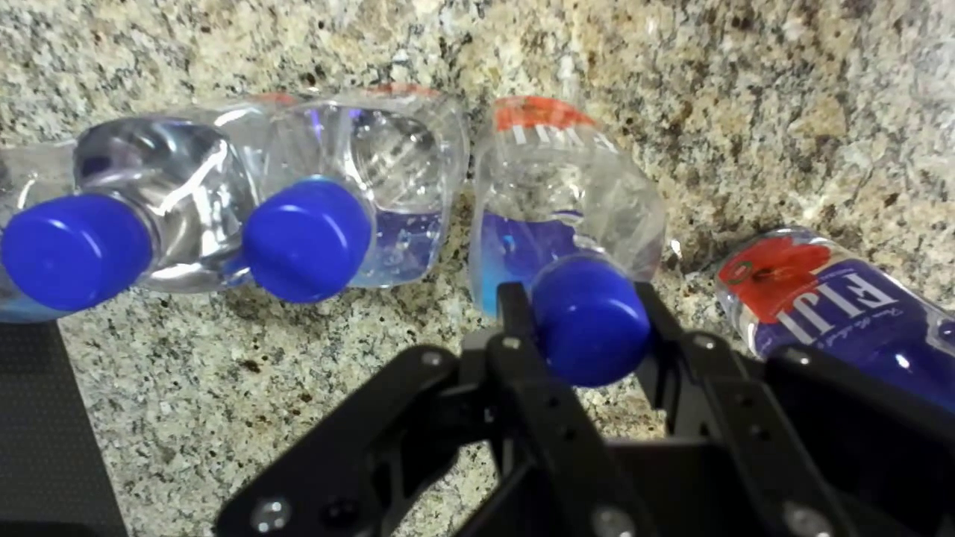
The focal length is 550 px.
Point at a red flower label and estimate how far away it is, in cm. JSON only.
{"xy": [767, 274], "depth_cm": 27.3}
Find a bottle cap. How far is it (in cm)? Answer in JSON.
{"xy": [585, 303], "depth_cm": 13.9}
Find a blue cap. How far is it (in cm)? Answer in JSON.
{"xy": [77, 245], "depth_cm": 14.3}
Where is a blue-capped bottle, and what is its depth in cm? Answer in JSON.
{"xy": [568, 226], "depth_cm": 18.2}
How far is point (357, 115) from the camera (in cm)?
17.5
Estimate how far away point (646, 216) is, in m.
0.19
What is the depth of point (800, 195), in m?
0.31
